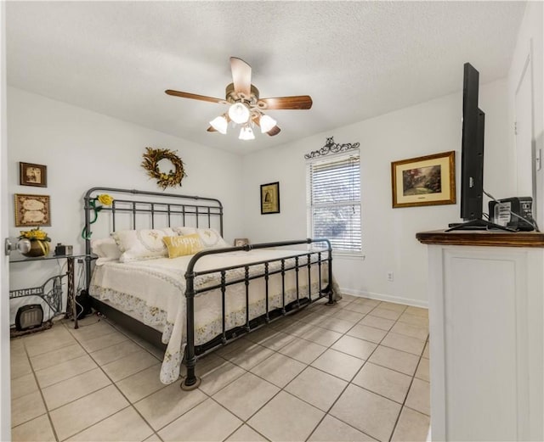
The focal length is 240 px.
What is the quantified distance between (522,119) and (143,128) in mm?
4105

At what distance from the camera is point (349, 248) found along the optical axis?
11.7ft

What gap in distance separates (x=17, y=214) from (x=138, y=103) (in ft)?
5.52

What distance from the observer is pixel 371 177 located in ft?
10.9

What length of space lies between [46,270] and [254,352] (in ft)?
8.00

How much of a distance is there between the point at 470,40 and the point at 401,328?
2.52 m

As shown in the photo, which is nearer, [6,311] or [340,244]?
[6,311]

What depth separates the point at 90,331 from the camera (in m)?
2.42

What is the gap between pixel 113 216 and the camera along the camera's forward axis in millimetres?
3119

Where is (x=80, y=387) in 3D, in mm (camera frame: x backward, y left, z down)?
(-1575, 1244, 1081)

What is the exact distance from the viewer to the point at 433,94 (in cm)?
271

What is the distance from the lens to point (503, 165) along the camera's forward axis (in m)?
2.46

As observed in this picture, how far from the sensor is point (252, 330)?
1963mm

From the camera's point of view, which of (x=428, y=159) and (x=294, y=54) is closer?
(x=294, y=54)

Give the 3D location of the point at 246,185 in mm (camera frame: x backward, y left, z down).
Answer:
(-4836, 517, -711)

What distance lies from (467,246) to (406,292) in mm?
2499

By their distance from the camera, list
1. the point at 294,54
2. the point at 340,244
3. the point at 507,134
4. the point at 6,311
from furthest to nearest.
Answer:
the point at 340,244
the point at 507,134
the point at 294,54
the point at 6,311

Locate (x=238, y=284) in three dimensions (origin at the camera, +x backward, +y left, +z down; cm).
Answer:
(-192, 26, 50)

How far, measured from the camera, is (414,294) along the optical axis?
9.73ft

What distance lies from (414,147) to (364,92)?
955 mm

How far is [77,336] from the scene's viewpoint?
2307mm

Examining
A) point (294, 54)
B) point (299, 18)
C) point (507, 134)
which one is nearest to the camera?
point (299, 18)

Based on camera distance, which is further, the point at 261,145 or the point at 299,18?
the point at 261,145
